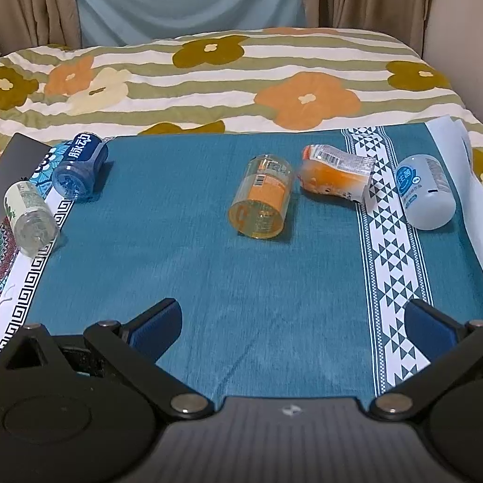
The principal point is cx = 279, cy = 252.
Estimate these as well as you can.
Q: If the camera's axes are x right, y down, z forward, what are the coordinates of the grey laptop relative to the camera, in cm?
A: (-67.3, -10.3, 62.5)
